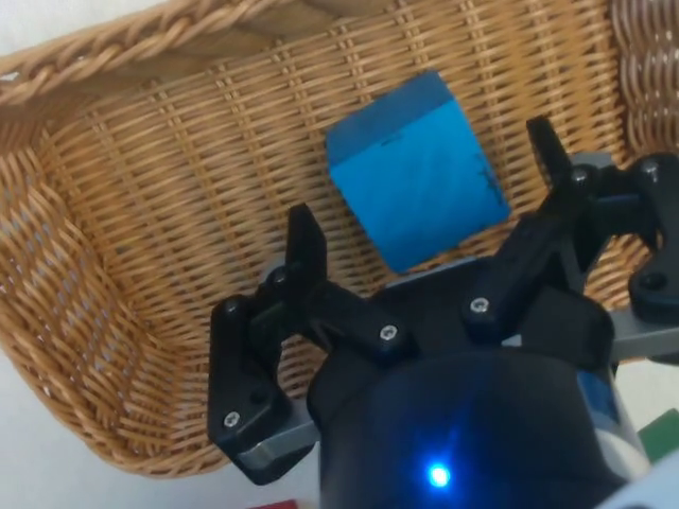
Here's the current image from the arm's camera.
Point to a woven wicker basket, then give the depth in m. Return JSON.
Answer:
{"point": [138, 200], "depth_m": 0.281}
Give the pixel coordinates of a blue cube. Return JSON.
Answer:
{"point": [416, 185]}
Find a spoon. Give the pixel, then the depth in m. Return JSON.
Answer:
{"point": null, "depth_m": null}
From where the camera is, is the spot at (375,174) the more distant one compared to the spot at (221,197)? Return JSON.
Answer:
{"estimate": false}
